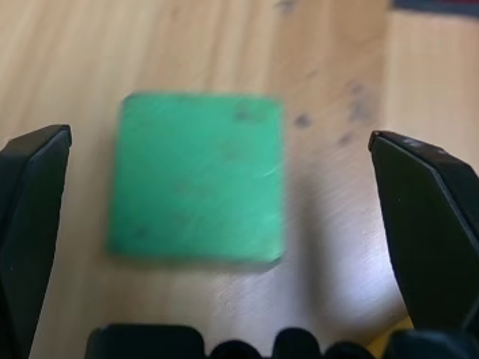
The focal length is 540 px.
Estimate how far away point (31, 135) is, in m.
0.11
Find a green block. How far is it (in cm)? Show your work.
Position in the image: (198, 176)
Opposite edges: (113, 173), (285, 184)
Span in pixels = √((285 − 113)² + (184 − 173)²) = 172 px
True span ≈ 3.9 cm
Depth = focal length × true span ÷ span in pixels = 540 × 3.9 ÷ 172 = 12.2 cm
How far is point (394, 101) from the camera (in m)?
0.17
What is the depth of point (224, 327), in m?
0.15
